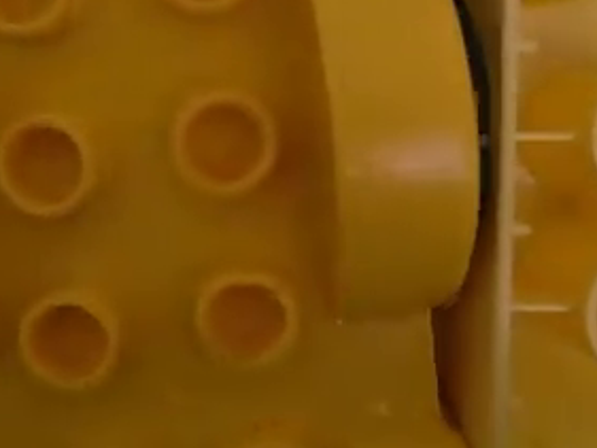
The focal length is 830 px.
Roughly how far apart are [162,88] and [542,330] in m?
0.040

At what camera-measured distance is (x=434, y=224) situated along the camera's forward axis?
65 mm

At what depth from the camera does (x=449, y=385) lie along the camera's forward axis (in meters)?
0.083

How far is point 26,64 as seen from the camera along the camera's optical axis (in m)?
0.064

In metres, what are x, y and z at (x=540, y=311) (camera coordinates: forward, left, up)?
(0.077, -0.021, -0.008)

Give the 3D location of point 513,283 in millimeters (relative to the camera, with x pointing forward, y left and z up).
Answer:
(77, -19, -5)

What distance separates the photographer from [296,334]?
0.070 metres

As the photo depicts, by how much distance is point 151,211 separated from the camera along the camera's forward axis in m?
0.068

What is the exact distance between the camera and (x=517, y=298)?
0.077 metres

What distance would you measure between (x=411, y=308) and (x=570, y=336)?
0.017m

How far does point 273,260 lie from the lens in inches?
2.74

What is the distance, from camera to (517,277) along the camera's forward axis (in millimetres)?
78

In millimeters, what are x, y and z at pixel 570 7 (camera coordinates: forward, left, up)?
(78, -24, 20)

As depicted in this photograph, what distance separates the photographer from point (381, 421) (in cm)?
7.5

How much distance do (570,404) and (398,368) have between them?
0.017m

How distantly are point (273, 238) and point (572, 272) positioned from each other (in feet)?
0.091

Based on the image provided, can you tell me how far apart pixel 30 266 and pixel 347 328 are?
0.089 ft
